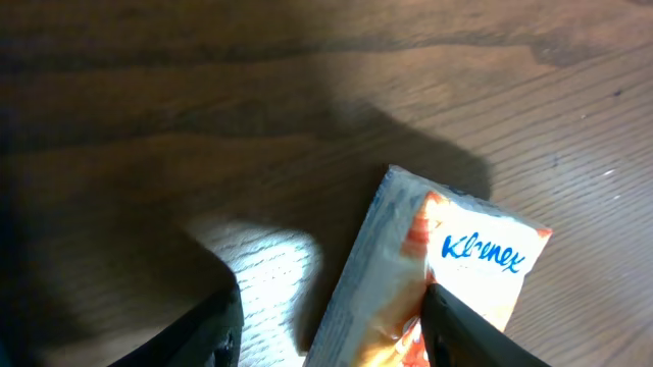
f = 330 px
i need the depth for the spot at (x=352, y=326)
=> 9.3 cm
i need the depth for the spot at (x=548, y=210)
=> 14.0 cm
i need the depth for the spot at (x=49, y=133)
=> 6.9 cm
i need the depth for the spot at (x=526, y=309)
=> 15.7 cm
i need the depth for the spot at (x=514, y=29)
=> 10.6 cm
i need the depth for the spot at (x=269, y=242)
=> 9.6 cm
